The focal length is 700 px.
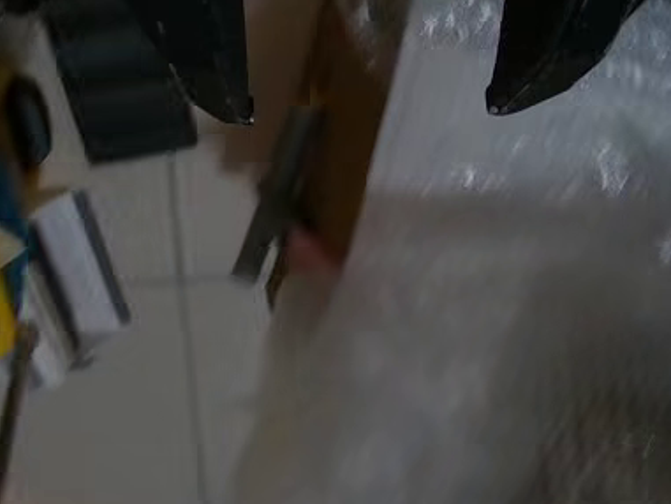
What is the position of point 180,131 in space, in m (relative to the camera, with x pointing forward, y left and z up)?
(0.844, 0.191, 0.149)

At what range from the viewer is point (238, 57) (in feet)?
0.302

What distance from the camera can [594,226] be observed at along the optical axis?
0.440 meters

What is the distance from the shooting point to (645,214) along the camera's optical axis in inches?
17.14

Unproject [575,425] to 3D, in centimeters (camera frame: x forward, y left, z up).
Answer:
(39.8, -13.4, -9.7)

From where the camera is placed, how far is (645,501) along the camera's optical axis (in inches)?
14.80

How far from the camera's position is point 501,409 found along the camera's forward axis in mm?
407

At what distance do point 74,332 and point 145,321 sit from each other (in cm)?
11.4

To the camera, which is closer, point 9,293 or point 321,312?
point 321,312

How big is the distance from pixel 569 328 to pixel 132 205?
64.2 cm

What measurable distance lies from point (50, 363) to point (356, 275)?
0.613 metres

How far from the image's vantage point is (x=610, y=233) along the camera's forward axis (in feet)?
1.432

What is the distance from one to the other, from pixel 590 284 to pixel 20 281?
1.689ft

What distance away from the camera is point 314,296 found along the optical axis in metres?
0.452

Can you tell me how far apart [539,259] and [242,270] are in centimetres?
40.2

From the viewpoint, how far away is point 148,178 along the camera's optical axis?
0.887 metres

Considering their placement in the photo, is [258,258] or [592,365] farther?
[258,258]

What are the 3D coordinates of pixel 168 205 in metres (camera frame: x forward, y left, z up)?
(0.914, 0.222, 0.062)

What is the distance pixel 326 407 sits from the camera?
1.352 ft

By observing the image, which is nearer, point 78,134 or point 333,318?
point 333,318

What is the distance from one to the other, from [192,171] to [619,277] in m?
0.596
